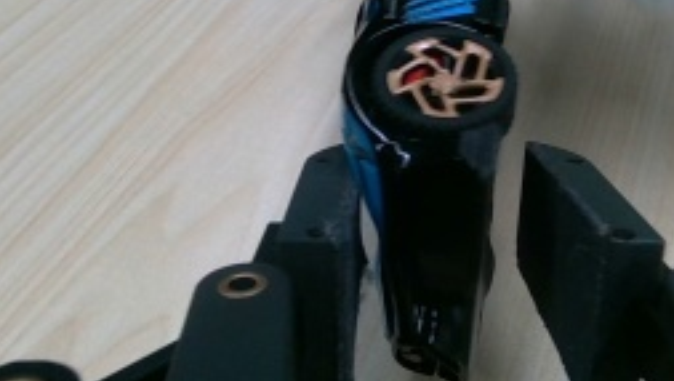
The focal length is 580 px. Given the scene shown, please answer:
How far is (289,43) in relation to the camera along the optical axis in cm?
19.3

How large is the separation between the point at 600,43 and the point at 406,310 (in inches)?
5.12

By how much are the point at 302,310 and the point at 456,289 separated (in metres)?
0.021

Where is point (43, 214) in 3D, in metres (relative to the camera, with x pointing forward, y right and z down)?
(0.170, -0.081, 0.006)

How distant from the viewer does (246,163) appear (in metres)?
0.167

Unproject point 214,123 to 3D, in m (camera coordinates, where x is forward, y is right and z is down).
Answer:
(0.178, -0.037, -0.020)

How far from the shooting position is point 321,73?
0.599 feet

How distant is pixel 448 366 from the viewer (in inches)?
3.25

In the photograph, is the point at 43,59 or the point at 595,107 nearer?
the point at 595,107

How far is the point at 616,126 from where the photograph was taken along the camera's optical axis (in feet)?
0.496

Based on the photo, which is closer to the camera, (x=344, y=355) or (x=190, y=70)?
(x=344, y=355)

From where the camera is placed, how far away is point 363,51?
79 millimetres

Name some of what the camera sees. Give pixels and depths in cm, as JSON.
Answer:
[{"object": "wheel", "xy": [443, 81], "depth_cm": 7.3}]

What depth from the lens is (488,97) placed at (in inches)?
2.78

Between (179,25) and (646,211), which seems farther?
(179,25)

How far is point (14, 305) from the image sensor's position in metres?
0.154

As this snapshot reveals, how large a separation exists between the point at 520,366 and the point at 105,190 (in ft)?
0.397

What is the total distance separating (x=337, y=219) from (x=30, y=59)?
7.12 inches
